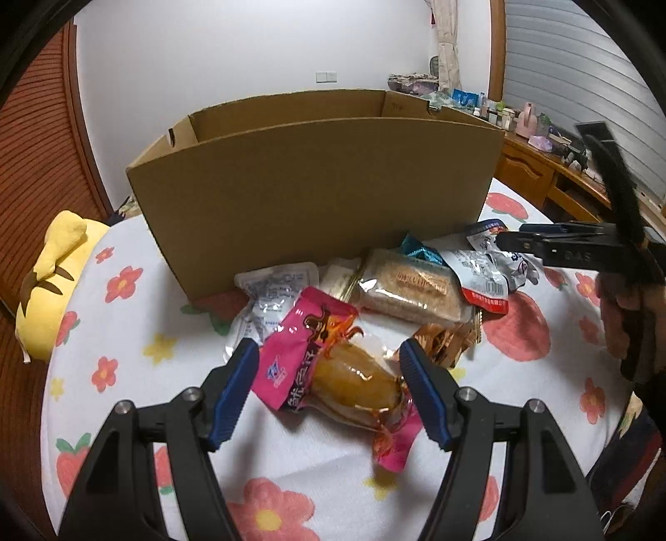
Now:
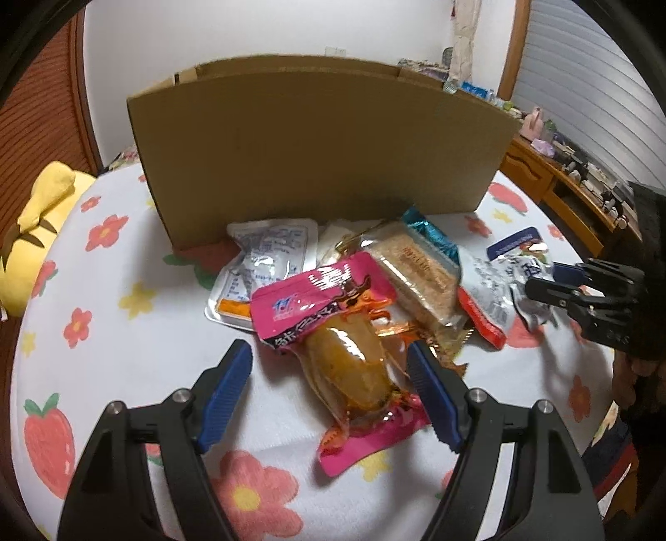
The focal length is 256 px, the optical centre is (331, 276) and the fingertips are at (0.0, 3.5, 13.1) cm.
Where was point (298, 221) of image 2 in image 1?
[299, 265]
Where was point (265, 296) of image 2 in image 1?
[276, 336]
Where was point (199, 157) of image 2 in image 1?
[200, 219]
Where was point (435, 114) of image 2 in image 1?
[422, 142]
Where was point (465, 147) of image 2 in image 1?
[453, 168]
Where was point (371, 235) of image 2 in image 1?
[368, 271]
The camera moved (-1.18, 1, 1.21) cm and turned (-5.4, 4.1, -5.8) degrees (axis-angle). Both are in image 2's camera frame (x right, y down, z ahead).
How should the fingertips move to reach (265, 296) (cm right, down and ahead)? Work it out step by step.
Match in image 1: (276, 336)
Lens distortion: too large to triangulate
Depth ≈ 14.3 cm
Right of the camera = (x − centre x) × depth / focal length = (265 − 331) × 14.3 / 256 = -3.7 cm
Down from the camera = (y − centre y) × depth / focal length = (296 − 276) × 14.3 / 256 = 1.1 cm
From the fingertips = (right, down, depth) − fingertips = (-3.7, 1.1, 14.3) − (0.0, 3.5, 13.1) = (-3.7, -2.4, 1.2) cm
Between the fingers? no
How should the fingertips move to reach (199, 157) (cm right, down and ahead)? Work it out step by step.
Match in image 1: (200, 219)
Lens distortion: too large to triangulate
Depth ≈ 12.6 cm
Right of the camera ≈ -7.8 cm
Down from the camera ≈ -7.1 cm
From the fingertips = (right, down, depth) − fingertips = (-7.8, -7.1, 12.6) − (0.0, 3.5, 13.1) = (-7.8, -10.6, -0.5) cm
Between the fingers? no
